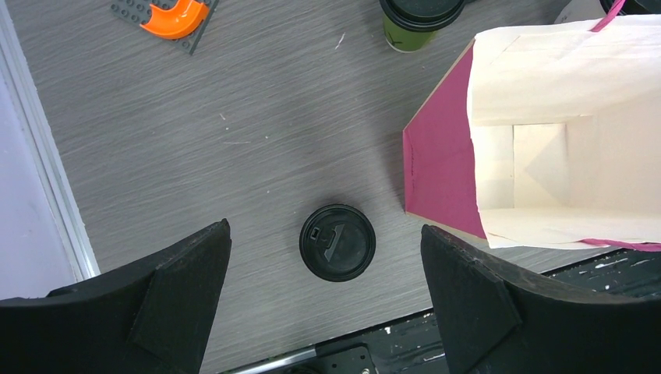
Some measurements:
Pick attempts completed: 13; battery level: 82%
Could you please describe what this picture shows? A gripper's two dark fingers frame a grey wood-grain surface holding a black plastic lid, with an open pink paper bag to the right, a green cup with a black lid near the top, and an orange curved piece on a grey studded plate at the upper left.
Next: the point at <148, 253> or the point at <107, 320>, which is closer to the camera? The point at <107, 320> is closer to the camera.
how much deeper in the frame is the table at <194, 140> than the point at <471, 350>
Use meters. 0.364 meters, approximately.
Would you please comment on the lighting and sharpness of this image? The scene is evenly lit and reasonably sharp.
which one closer to camera, the point at <331, 259> or the point at <485, 336>? The point at <485, 336> is closer to the camera.
In this picture, how far from the camera is the loose black lid at <338, 242> (meters)? Somewhere near 0.413 meters.
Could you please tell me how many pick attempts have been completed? 13 pick attempts
